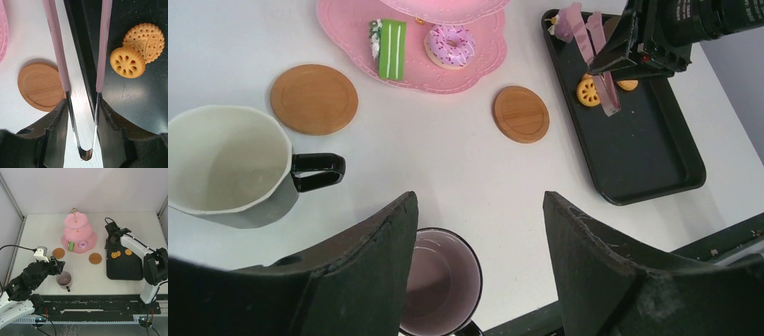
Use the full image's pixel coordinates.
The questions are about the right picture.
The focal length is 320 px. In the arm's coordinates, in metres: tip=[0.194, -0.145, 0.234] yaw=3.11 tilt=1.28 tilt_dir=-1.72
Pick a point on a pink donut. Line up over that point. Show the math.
Pink donut: at (448, 43)
Spot straight below the gripper: (408, 249)
Error right in the image ~ 0.028 m
Error up in the image ~ 0.270 m
Image right, in the arm's axes = (cos(yaw), sin(yaw)) = (cos(3.11), sin(3.11)) = (-1.000, 0.032)
Image up, in the arm's axes = (-sin(yaw), cos(yaw)) = (-0.032, -1.000)
Move = error right * image right + error up * image up = 0.028 * (-1.000, 0.032) + 0.270 * (-0.032, -1.000) = (-0.037, -0.269) m
New position = tip + move = (0.194, -0.145) + (-0.037, -0.269) = (0.157, -0.414) m
Distance to move = sqrt((-0.037)**2 + (-0.269)**2) = 0.272 m
Already lined up (within 0.02 m)? 0.272 >= 0.02, so no
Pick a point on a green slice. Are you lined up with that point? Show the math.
Green slice: at (391, 39)
Spot straight below the gripper: (408, 249)
Error right in the image ~ -0.046 m
Error up in the image ~ 0.238 m
Image right, in the arm's axes = (cos(yaw), sin(yaw)) = (cos(3.11), sin(3.11)) = (-1.000, 0.032)
Image up, in the arm's axes = (-sin(yaw), cos(yaw)) = (-0.032, -1.000)
Move = error right * image right + error up * image up = -0.046 * (-1.000, 0.032) + 0.238 * (-0.032, -1.000) = (0.038, -0.239) m
New position = tip + move = (0.194, -0.145) + (0.038, -0.239) = (0.232, -0.384) m
Distance to move = sqrt(0.038**2 + (-0.239)**2) = 0.242 m
Lined up (within 0.02 m)? 0.242 >= 0.02, so no
